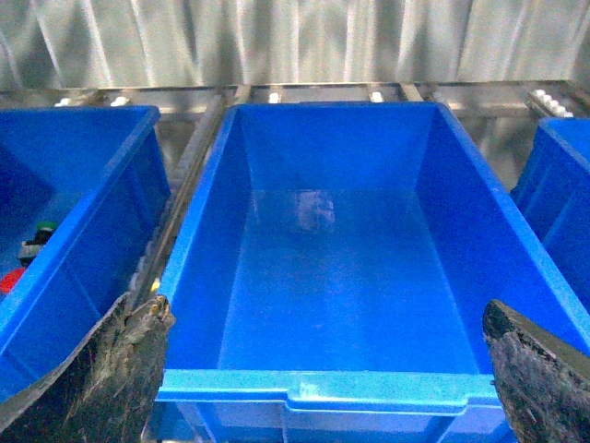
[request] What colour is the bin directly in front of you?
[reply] Bright blue
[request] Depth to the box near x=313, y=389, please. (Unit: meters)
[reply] 0.240
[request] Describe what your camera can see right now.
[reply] An empty blue bin sits in the middle of the view, with parts of other blue bins on either side. The bin on the left holds a few items, including something red and something dark. Grey gripper fingers show at the lower left and lower right, and metal rails with rollers run between and behind the bins.
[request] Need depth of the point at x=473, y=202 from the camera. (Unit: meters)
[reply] 0.477
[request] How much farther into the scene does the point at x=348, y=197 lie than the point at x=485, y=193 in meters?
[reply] 0.272
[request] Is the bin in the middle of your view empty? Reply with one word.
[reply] Yes
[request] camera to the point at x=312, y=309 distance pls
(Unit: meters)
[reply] 0.543
